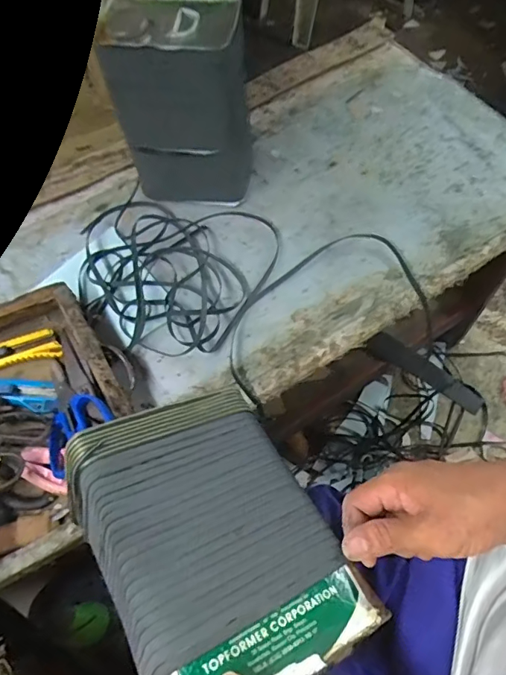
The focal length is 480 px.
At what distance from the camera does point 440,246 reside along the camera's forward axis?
67.8 cm

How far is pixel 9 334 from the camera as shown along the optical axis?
24.14 inches

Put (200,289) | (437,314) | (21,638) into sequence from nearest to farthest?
(200,289)
(21,638)
(437,314)

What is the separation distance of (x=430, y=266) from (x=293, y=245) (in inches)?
7.63

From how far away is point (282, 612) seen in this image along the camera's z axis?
0.306 metres

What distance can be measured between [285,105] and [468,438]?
76.9 centimetres

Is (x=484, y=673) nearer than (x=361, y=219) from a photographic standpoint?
Yes

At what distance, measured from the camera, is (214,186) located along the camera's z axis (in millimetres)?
683

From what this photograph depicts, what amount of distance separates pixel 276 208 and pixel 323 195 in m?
0.073

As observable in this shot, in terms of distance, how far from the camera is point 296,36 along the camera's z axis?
5.152 ft

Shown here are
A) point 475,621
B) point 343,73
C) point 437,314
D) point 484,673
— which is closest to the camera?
point 484,673

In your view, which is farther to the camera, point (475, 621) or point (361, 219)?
point (361, 219)

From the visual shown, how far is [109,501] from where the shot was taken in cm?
34.0

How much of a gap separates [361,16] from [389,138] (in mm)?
1355

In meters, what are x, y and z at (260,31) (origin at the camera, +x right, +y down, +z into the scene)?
(0.026, -1.021, 1.656)

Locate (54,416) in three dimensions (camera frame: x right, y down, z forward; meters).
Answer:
(-0.220, 0.088, 0.533)

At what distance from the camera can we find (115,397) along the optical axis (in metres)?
0.540

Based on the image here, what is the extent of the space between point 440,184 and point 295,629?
66.6 cm

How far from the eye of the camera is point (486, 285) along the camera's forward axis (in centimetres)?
101.4

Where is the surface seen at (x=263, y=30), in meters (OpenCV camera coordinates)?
(0.036, -1.026, 1.660)

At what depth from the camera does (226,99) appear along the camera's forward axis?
57.5 centimetres

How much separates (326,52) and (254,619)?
0.942 meters

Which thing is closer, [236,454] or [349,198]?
[236,454]
